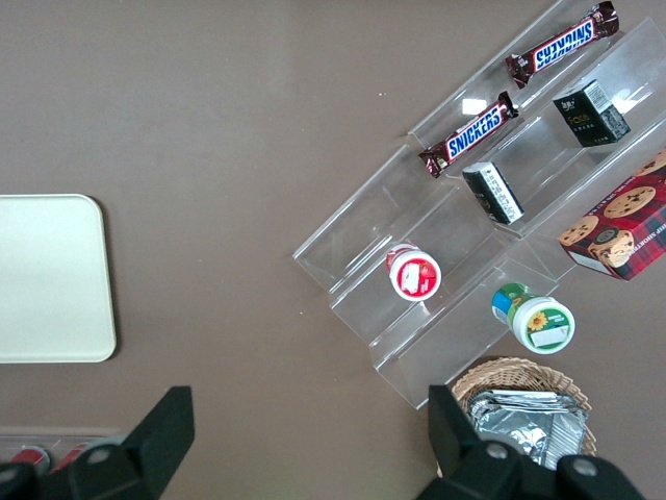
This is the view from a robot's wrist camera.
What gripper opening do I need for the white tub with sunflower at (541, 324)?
~4.6 cm
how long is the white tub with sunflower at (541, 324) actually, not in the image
~8.0 cm
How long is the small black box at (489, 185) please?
~7.1 cm
